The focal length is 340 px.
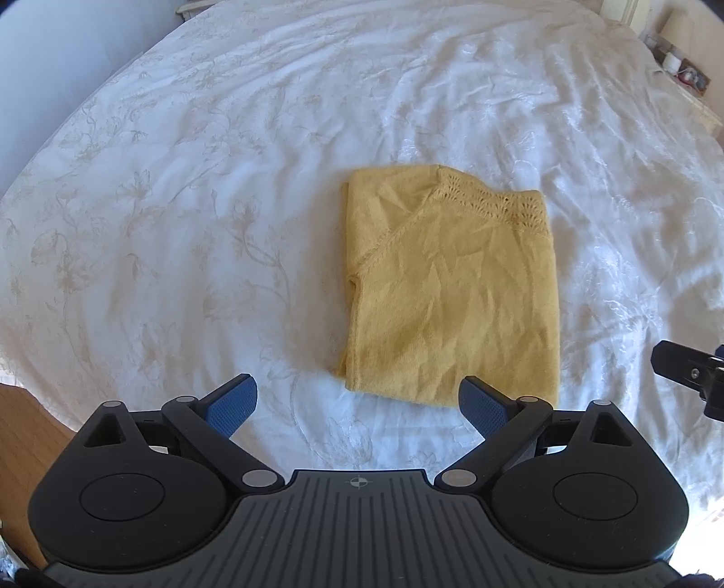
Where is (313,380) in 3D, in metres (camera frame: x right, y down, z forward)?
(-0.039, 0.067, 0.282)

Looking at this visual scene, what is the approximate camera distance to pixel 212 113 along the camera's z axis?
0.441 meters

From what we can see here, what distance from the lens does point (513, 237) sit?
0.310m

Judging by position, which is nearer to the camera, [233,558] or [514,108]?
[233,558]

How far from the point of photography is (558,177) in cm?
38.4

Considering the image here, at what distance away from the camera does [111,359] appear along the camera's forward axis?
0.927 feet

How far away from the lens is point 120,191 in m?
0.381

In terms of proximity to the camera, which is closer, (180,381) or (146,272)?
(180,381)

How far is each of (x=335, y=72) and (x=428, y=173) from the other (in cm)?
30.2

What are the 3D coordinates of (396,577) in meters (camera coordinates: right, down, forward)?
(0.006, 0.041, 0.037)

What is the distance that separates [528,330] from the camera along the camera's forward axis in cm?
27.8

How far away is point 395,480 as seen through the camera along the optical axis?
6.1cm

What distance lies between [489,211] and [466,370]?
17.2cm

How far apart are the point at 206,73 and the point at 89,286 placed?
48.0 centimetres

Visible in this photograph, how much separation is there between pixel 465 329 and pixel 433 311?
0.107ft

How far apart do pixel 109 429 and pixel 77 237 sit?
0.414 meters

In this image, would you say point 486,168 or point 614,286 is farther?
point 486,168

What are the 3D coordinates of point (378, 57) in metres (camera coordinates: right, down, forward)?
(0.038, -0.454, 0.503)

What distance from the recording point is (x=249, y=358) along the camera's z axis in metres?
0.287

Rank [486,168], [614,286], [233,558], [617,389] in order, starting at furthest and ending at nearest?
1. [486,168]
2. [614,286]
3. [617,389]
4. [233,558]

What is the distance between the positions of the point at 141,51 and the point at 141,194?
59.22 inches

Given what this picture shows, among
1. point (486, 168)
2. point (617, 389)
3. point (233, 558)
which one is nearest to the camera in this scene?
point (233, 558)

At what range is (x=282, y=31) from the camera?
56.8 centimetres
